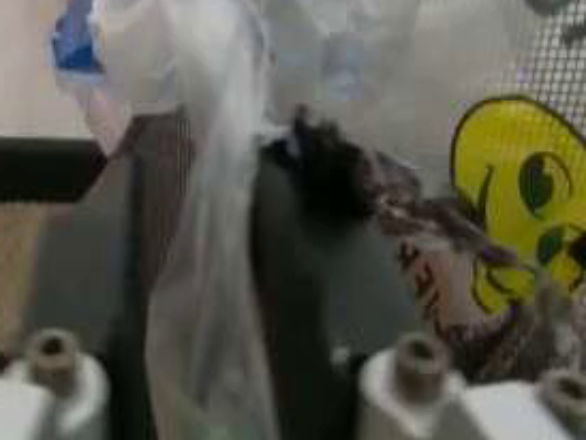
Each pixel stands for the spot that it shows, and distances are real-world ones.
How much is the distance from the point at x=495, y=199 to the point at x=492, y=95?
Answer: roughly 0.034 m
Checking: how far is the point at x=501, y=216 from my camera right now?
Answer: roughly 0.323 m
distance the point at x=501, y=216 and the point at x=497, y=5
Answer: roughly 0.068 m
